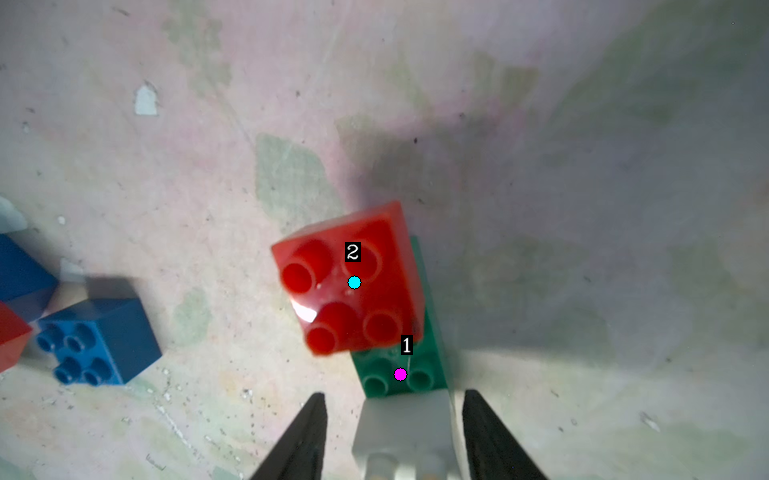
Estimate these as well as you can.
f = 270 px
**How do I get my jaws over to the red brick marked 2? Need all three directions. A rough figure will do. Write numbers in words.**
Zero inches to the left, two inches up, zero inches back

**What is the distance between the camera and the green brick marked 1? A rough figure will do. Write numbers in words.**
Four inches

